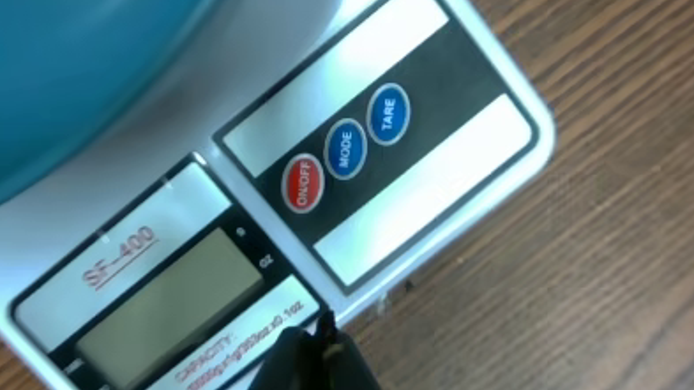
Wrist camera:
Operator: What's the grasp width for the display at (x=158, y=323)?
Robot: 21 mm.
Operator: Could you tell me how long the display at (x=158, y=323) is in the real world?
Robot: 51 mm.
